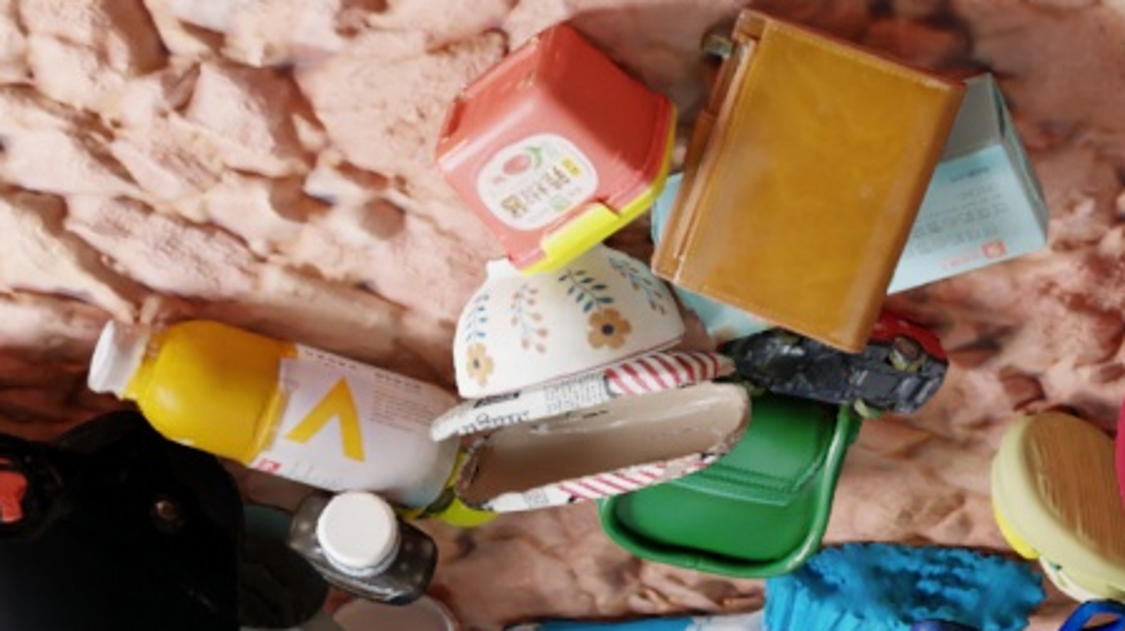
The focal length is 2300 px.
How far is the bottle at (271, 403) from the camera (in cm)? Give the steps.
Edges: (94, 351), (456, 459)
Real span ≈ 19.3 cm
Span in pixels = √((456 − 94)² + (459 − 351)²) = 378 px
Depth = focal length × real span / span in pixels = 2300 × 19.3 / 378 = 117.4 cm
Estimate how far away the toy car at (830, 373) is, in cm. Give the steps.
Edges: (735, 377), (944, 352)
Real span ≈ 10.7 cm
Span in pixels = √((944 − 735)² + (377 − 352)²) = 210 px
Depth = focal length × real span / span in pixels = 2300 × 10.7 / 210 = 117.2 cm
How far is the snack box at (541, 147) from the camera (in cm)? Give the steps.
Edges: (491, 235), (665, 96)
Real span ≈ 10.0 cm
Span in pixels = √((665 − 491)² + (235 − 96)²) = 223 px
Depth = focal length × real span / span in pixels = 2300 × 10.0 / 223 = 103.1 cm
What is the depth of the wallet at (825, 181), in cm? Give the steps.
Edges: (854, 46), (751, 315)
Real span ≈ 12.9 cm
Span in pixels = √((854 − 751)² + (315 − 46)²) = 288 px
Depth = focal length × real span / span in pixels = 2300 × 12.9 / 288 = 103.0 cm
